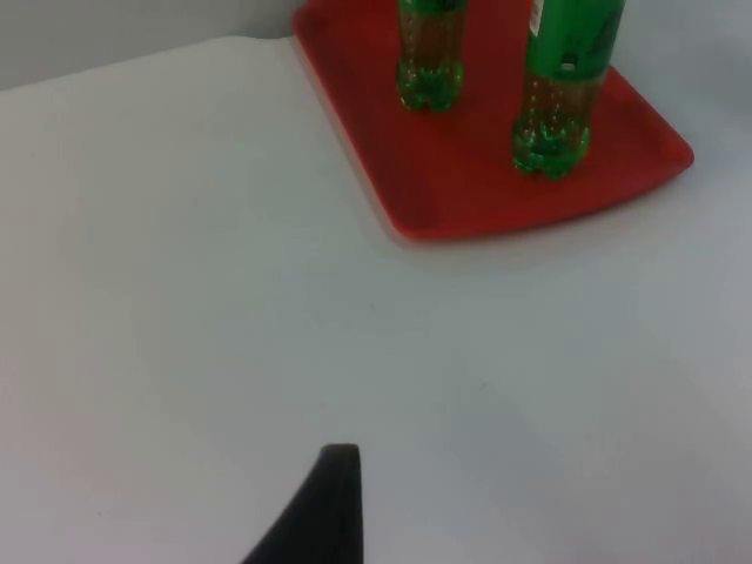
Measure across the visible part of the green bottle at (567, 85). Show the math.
Actual span ≈ 5.4 cm
Endpoints: (524, 78), (598, 90)
Apparent span = √((598 - 524)² + (90 - 78)²) = 75 px
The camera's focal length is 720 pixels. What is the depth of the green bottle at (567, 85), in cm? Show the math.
Distance from the camera = focal length · actual span / apparent span = 720 · 5.4 / 75 = 51.8 cm
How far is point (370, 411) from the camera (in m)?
0.449
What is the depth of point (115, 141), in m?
0.622
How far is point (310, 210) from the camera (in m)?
0.566
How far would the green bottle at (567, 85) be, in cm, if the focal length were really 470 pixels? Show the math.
Distance from the camera = focal length · actual span / apparent span = 470 · 5.4 / 75 = 33.8 cm
